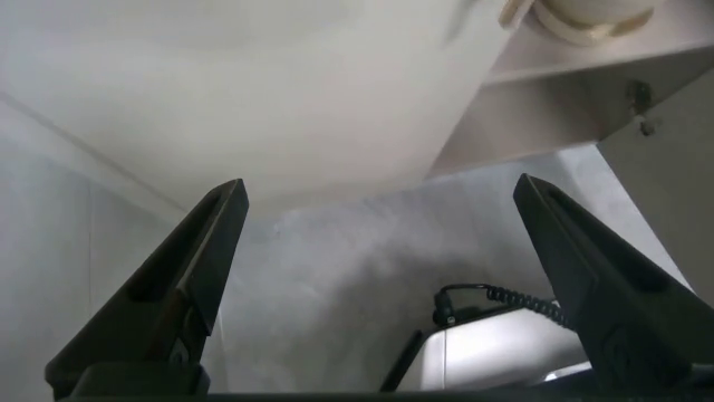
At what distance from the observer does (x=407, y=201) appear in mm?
806

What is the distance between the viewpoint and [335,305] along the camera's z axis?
0.742 metres

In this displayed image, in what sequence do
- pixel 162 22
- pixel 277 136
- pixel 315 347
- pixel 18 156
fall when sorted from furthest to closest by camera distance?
pixel 315 347
pixel 277 136
pixel 18 156
pixel 162 22

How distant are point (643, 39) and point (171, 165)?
0.589m

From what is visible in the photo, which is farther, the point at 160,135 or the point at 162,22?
the point at 160,135

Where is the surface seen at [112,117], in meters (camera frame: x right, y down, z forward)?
(-0.210, -0.077, 0.311)

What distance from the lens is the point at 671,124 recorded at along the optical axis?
0.577 m

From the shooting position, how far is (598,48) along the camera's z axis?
436 mm

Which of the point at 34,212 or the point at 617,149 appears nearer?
the point at 34,212

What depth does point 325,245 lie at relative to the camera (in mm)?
774

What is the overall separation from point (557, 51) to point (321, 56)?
30.7 cm

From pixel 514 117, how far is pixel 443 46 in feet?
1.545

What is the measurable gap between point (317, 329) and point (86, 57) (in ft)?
1.985

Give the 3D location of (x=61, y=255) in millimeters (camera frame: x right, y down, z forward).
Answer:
(-270, 45, 331)

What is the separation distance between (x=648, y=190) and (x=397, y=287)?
1.643 feet

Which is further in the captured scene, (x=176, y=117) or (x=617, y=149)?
(x=617, y=149)

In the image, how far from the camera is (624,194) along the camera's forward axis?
823mm

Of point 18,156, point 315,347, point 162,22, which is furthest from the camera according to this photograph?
point 315,347

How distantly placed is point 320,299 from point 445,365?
0.320 metres

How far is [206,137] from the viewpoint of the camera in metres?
0.375

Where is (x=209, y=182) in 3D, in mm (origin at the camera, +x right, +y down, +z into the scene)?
(-192, -32, 477)

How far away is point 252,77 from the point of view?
30.1cm

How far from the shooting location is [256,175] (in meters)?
0.495
